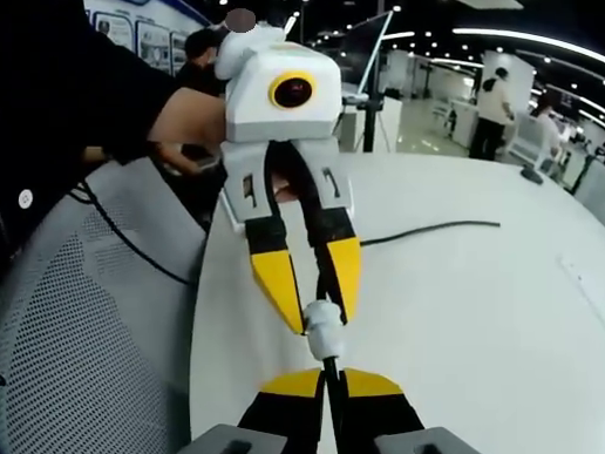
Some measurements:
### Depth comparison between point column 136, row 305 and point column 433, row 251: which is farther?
Point column 433, row 251.

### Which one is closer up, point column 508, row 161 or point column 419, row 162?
Point column 419, row 162 is closer.

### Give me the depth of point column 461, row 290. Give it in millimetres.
I'd say 243mm.

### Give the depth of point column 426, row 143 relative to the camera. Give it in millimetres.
Maybe 3205mm.

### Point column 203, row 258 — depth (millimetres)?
About 326mm from the camera.

